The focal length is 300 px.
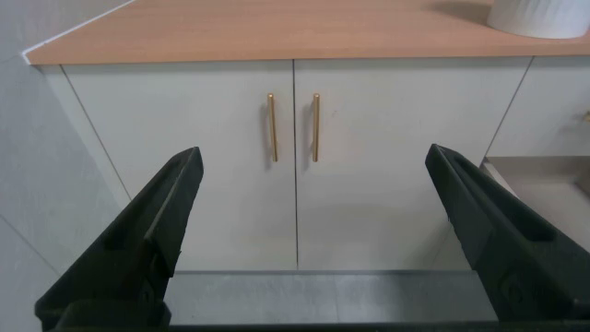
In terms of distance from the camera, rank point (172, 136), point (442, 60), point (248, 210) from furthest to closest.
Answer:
point (248, 210), point (172, 136), point (442, 60)

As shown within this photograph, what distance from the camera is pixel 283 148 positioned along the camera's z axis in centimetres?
62.8

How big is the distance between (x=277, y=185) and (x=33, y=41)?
1.701 ft

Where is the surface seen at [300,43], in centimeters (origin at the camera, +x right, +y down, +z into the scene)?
(1.0, -20.9, 50.1)

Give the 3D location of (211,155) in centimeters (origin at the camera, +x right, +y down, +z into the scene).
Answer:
(-17.6, -3.0, 64.0)

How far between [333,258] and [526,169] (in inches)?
22.72

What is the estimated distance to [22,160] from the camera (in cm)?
50.0

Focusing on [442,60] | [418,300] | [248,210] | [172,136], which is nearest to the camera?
[442,60]

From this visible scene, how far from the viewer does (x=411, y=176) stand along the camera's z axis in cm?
67.9

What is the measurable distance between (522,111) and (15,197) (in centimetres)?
90.6

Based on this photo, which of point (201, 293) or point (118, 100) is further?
point (201, 293)

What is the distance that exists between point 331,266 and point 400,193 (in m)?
0.343

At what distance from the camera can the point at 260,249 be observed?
0.859m

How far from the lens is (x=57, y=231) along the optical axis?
0.567 metres

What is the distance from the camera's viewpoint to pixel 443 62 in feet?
1.660

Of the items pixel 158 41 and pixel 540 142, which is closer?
pixel 158 41

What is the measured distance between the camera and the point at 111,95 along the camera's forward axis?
1.814 ft

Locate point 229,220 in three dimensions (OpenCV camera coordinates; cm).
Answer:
(-16.9, 13.2, 77.9)

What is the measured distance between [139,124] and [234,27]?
0.270m

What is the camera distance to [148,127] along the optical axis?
1.957 ft

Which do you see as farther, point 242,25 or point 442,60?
point 242,25

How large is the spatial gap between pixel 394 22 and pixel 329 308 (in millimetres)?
814

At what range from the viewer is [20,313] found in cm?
49.6
